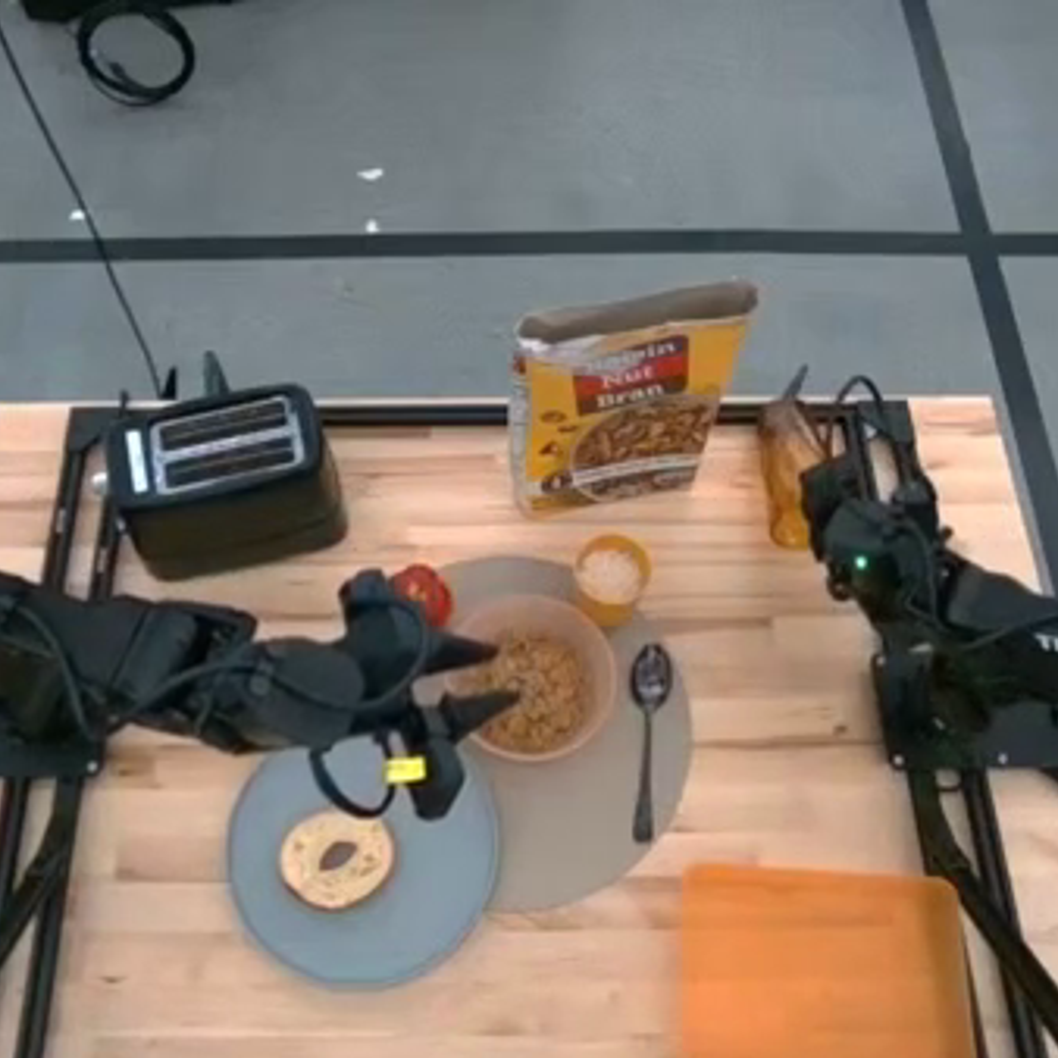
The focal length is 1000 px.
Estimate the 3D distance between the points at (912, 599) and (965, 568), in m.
0.060
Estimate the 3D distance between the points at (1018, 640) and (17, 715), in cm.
86.6
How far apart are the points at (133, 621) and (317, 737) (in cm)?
13.6
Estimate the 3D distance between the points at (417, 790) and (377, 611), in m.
0.114
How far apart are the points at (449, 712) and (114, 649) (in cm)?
21.1
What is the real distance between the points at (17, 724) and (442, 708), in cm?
45.2
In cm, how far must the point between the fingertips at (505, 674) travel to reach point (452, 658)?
4.0
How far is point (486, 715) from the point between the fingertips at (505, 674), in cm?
4.2
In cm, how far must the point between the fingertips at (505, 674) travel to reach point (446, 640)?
5.1
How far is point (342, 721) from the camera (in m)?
0.644
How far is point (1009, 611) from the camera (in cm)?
83.4
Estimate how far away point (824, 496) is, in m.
0.948
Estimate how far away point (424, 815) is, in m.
0.633
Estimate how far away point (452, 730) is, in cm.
64.8
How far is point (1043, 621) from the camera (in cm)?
81.6
